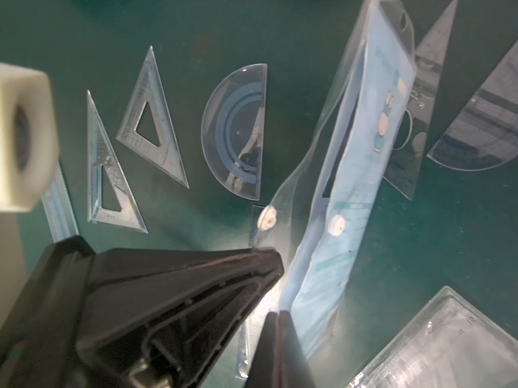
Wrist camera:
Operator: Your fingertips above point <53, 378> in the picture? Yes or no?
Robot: Yes.
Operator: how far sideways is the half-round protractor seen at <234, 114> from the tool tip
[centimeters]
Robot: 3.8 centimeters to the left.
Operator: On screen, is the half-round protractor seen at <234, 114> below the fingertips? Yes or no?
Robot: No.
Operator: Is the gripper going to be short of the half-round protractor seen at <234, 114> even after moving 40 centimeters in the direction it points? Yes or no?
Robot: No.
